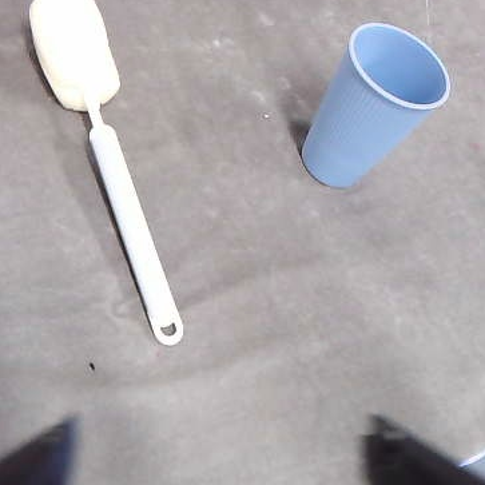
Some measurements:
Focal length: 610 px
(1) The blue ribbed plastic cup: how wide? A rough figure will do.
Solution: about 70 millimeters
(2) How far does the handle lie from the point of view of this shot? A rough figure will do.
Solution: about 396 millimeters
